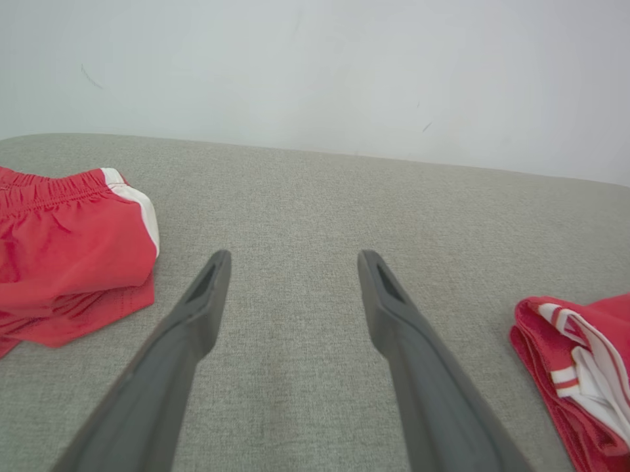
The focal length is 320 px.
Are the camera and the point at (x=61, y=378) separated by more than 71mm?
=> yes
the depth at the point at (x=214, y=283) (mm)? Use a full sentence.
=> The distance from the camera to the point at (x=214, y=283) comes out to 88mm.
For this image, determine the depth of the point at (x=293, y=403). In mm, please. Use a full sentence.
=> In camera coordinates, the point at (x=293, y=403) has a depth of 169mm.
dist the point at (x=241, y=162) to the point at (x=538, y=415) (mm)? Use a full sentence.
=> The point at (x=241, y=162) and the point at (x=538, y=415) are 325mm apart.
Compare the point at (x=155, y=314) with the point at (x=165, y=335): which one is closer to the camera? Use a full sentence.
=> Of the point at (x=165, y=335) and the point at (x=155, y=314), the one nearer the lens is the point at (x=165, y=335).
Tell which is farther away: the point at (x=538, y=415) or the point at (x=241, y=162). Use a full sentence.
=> Of the point at (x=538, y=415) and the point at (x=241, y=162), the more remote from the camera is the point at (x=241, y=162).
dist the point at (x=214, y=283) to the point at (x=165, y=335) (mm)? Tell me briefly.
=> Straight-line distance, the point at (x=214, y=283) to the point at (x=165, y=335): 21mm.
